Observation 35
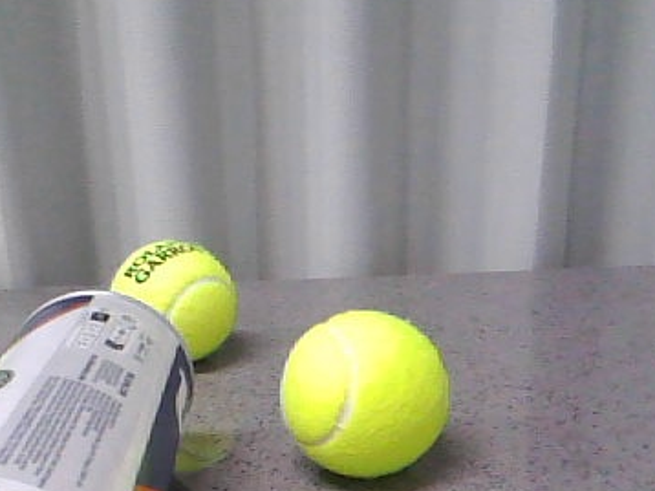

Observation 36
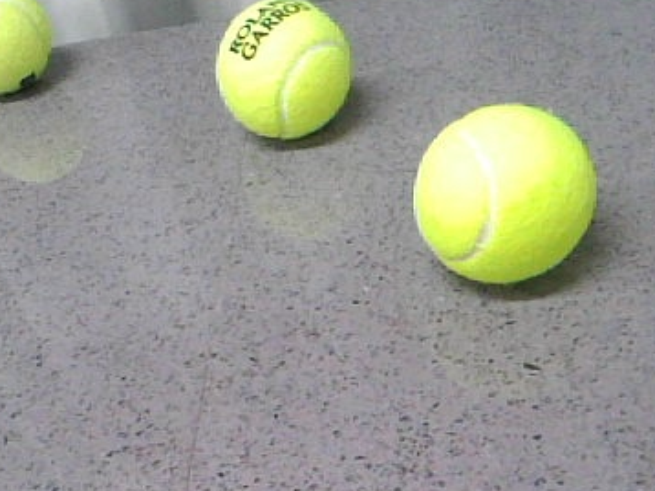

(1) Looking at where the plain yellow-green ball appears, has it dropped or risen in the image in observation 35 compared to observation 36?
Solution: Dropped.
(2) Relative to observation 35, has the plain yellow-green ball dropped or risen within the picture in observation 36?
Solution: Risen.
